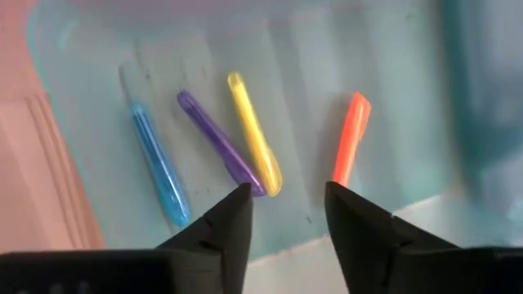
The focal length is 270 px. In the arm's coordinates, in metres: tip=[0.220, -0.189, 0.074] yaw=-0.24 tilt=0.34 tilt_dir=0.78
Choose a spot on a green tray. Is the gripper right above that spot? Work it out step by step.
Green tray: at (392, 155)
Spot straight below the gripper: (262, 165)
Offset right in the picture ≈ 0.107 m
Offset up in the picture ≈ 0.005 m
Picture right, in the arm's axes = (cos(yaw), sin(yaw)) = (cos(-0.24), sin(-0.24)) = (0.971, -0.238)
Picture up, in the arm's axes = (-sin(yaw), cos(yaw)) = (0.238, 0.971)
Move = offset right * picture right + offset up * picture up = 0.107 * (0.971, -0.238) + 0.005 * (0.238, 0.971) = (0.105, -0.021) m
Goal = tip + move = (0.220, -0.189) + (0.105, -0.021) = (0.325, -0.210) m
Length of the move = sqrt(0.105^2 + (-0.021)^2) = 0.107 m
Lined up (within 0.02 m)? 0.107 >= 0.02, so no
